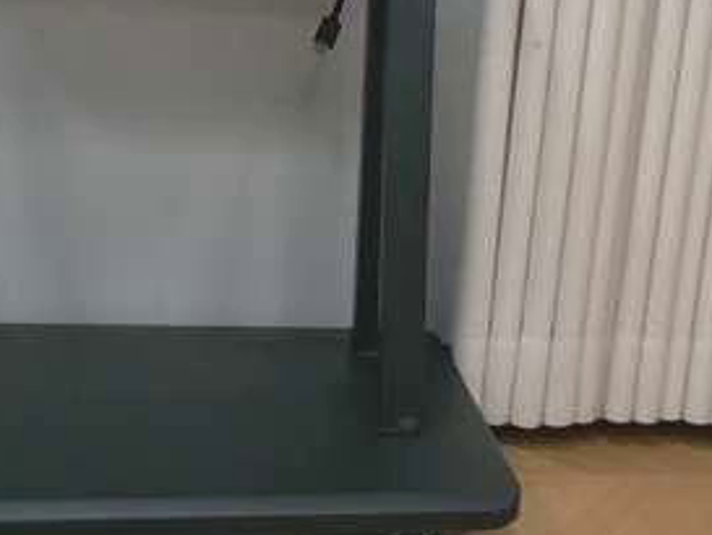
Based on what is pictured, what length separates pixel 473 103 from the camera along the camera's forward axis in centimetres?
104.7

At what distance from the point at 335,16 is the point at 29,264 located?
45.1 centimetres

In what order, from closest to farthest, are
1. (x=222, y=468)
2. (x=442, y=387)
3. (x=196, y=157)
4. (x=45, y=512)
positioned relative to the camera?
(x=45, y=512)
(x=222, y=468)
(x=442, y=387)
(x=196, y=157)

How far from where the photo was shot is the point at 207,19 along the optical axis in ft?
3.72

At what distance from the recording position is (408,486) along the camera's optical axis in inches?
32.32

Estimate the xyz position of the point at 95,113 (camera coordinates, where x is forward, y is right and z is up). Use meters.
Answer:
(1.151, -0.275, 0.161)

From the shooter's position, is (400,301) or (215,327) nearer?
(400,301)

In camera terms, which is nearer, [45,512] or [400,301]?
[45,512]

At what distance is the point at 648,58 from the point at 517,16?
0.456 feet

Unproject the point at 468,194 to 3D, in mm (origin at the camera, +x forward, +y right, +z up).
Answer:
(1060, 117, 73)

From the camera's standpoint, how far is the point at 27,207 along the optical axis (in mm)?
1171

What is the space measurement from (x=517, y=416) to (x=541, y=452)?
5.0 centimetres

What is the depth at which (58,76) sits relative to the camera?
1.14 metres

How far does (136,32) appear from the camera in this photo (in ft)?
3.71

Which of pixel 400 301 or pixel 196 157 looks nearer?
pixel 400 301

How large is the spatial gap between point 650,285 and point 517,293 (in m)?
0.15

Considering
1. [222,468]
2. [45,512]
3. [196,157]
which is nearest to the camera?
[45,512]

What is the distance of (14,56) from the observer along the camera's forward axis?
3.710 ft

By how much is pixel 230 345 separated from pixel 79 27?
36.5cm

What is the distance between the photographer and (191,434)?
90.4cm

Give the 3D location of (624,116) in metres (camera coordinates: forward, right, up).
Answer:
(1.031, 0.273, 0.152)

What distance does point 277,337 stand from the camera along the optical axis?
1.16 meters

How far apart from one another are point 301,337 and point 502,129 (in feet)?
1.08
